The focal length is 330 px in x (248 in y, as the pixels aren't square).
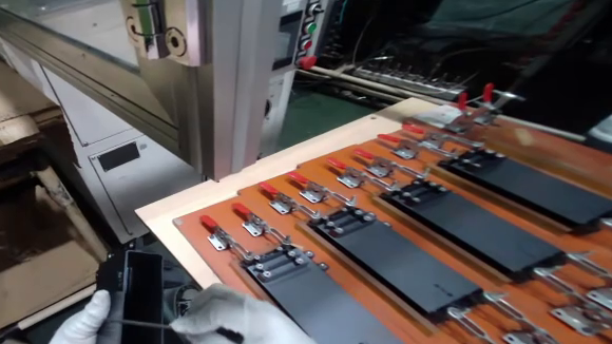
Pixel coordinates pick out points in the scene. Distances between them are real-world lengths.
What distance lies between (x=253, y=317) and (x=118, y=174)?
0.640m

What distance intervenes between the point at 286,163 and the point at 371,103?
4.756 feet

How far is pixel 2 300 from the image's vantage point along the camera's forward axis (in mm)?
652

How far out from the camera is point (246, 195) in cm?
66.0

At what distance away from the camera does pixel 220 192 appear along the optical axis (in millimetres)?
662

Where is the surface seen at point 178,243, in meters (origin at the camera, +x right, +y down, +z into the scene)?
(-0.198, 0.164, 0.546)

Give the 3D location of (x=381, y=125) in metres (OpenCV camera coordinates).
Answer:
(0.149, -0.137, 0.912)

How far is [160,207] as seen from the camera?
603mm

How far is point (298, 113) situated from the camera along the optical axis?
2113 millimetres

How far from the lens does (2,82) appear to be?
1.217ft

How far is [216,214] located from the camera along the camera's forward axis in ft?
1.973

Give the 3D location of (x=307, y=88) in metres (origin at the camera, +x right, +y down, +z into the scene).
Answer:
(0.001, -0.639, 2.154)

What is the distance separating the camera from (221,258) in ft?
1.772

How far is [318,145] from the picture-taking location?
83.5 cm
